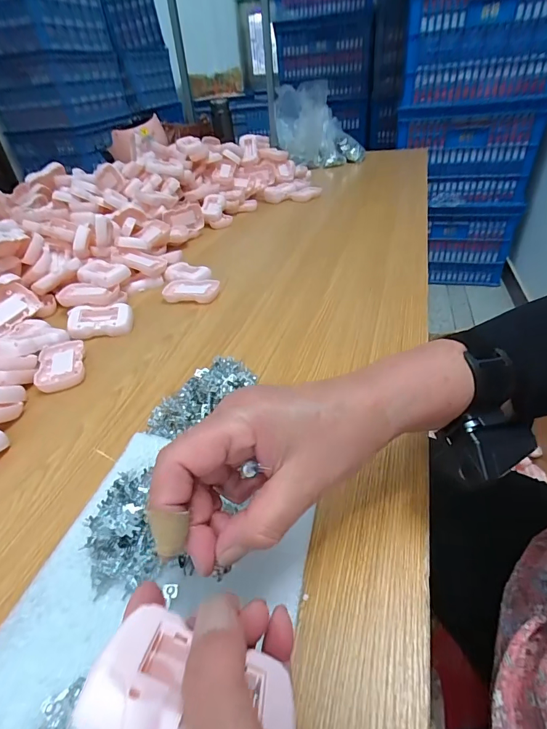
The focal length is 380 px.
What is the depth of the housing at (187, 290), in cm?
61.8
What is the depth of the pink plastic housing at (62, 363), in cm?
47.9
